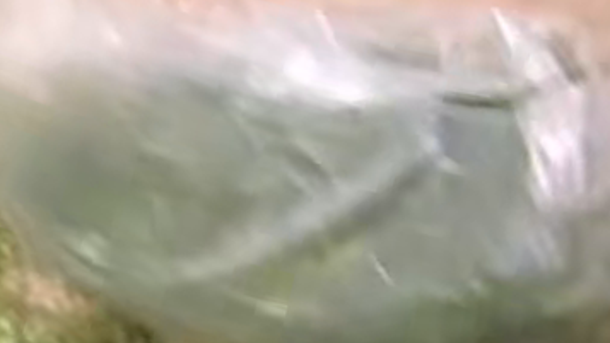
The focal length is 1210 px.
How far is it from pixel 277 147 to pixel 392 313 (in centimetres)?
17.1

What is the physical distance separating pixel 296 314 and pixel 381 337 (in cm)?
7.2

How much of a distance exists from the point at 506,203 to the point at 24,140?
0.408m

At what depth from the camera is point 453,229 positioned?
0.949 m

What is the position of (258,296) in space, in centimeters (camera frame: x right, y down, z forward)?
(-3.8, 10.2, 100.0)

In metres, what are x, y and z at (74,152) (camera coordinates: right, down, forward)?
(-0.195, -0.016, 1.020)

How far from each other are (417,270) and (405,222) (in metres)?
0.039

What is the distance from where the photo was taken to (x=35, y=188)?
1.041 meters

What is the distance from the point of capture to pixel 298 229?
0.979 m

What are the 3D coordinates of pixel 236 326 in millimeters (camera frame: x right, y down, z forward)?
(-58, 131, 1025)

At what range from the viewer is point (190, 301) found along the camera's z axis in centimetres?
103.8

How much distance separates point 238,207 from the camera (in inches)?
39.77

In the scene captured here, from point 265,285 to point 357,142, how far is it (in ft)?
0.460

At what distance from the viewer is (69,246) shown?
1.058m

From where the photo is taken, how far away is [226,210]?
1015 mm

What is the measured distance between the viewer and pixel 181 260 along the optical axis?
102.0 centimetres

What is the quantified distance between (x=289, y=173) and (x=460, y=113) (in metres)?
0.151

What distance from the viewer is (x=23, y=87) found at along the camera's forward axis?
995 mm
